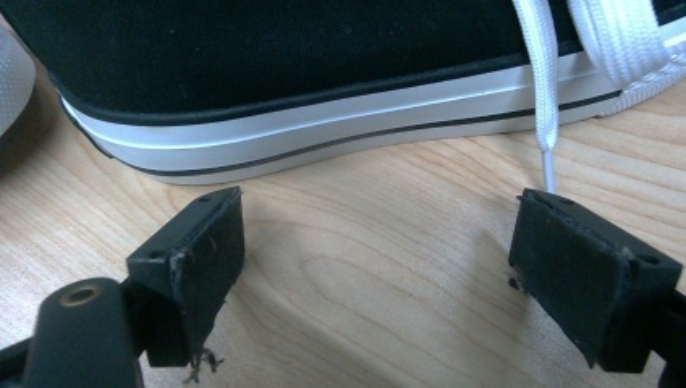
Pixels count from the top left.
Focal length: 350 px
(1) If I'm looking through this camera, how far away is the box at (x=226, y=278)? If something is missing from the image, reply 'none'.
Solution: none
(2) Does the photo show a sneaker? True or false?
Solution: true
